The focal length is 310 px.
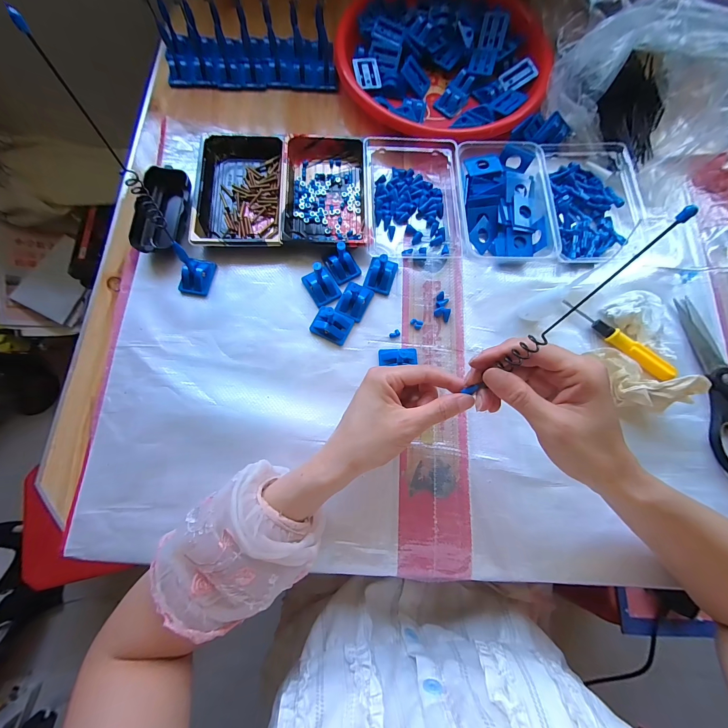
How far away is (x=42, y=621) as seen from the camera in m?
0.93

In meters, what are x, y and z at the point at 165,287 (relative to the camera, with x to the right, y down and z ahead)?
(-0.240, -0.093, 0.374)

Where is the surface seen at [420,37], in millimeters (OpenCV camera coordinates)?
(82, -474, 450)

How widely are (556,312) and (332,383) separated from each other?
11.27 inches

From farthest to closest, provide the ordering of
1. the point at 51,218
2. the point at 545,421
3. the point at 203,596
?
the point at 51,218
the point at 203,596
the point at 545,421

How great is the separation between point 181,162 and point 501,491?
0.58 m

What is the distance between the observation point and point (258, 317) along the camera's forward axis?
36.9 cm

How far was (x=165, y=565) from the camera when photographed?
24.7cm

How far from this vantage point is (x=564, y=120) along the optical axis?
1.412ft

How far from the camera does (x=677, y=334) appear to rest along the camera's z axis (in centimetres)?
37.9

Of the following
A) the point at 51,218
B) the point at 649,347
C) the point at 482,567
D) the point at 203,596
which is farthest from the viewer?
the point at 51,218

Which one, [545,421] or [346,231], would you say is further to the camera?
[346,231]

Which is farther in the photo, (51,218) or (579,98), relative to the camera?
(51,218)

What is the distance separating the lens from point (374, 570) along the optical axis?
0.31 meters

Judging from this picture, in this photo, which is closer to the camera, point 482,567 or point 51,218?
point 482,567

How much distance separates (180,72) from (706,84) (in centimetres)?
70.6

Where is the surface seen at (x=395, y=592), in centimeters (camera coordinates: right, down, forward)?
(3.9, 28.3, 38.4)

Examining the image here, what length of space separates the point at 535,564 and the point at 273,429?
306 millimetres

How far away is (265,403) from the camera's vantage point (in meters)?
0.34

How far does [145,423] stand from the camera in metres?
0.33

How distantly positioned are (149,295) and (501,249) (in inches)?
17.11

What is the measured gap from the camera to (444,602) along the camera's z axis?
39.8 cm

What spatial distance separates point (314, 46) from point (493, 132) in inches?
11.86
